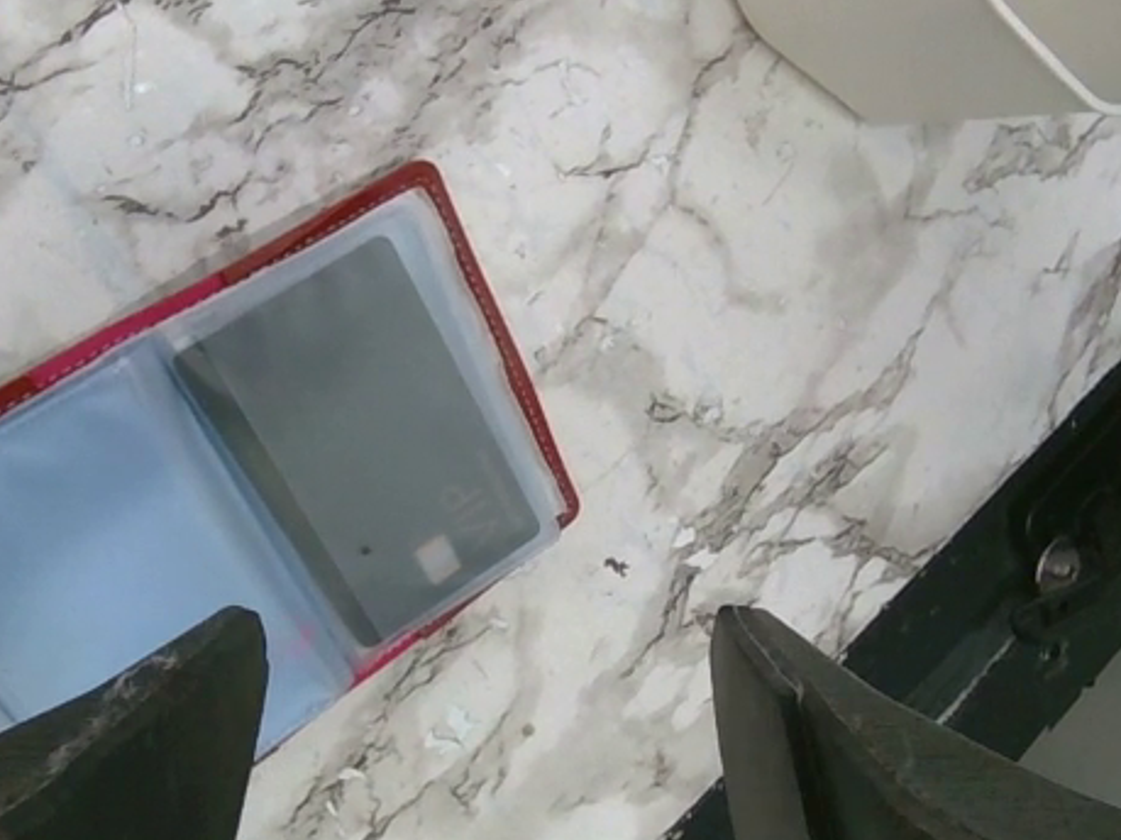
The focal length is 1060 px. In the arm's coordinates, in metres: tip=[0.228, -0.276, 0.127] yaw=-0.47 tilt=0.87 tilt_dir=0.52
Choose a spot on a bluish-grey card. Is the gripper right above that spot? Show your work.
Bluish-grey card: at (47, 572)
Spot straight below the gripper: (253, 512)
Offset right in the picture ≈ -0.042 m
Offset up in the picture ≈ -0.008 m
Picture right, in the arm's axes = (cos(yaw), sin(yaw)) = (cos(-0.47), sin(-0.47)) = (0.892, -0.453)
Picture up, in the arm's axes = (-sin(yaw), cos(yaw)) = (0.453, 0.892)
Move = offset right × picture right + offset up × picture up = -0.042 × (0.892, -0.453) + (-0.008) × (0.453, 0.892) = (-0.041, 0.012) m
New position = tip + move = (0.228, -0.276) + (-0.041, 0.012) = (0.187, -0.264) m
Distance to move = √((-0.041)² + 0.012²) = 0.043 m
Lined up (within 0.02 m)? 0.043 ≥ 0.02, so no
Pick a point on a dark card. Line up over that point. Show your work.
Dark card: at (360, 440)
Spot straight below the gripper: (253, 512)
Offset right in the picture ≈ 0.025 m
Offset up in the picture ≈ 0.015 m
Picture right, in the arm's axes = (cos(yaw), sin(yaw)) = (cos(-0.47), sin(-0.47)) = (0.892, -0.453)
Picture up, in the arm's axes = (-sin(yaw), cos(yaw)) = (0.453, 0.892)
Move = offset right × picture right + offset up × picture up = 0.025 × (0.892, -0.453) + 0.015 × (0.453, 0.892) = (0.029, 0.002) m
New position = tip + move = (0.228, -0.276) + (0.029, 0.002) = (0.257, -0.274) m
Distance to move = √(0.029² + 0.002²) = 0.029 m
Lined up before the move (within 0.02 m)? 0.029 ≥ 0.02, so no
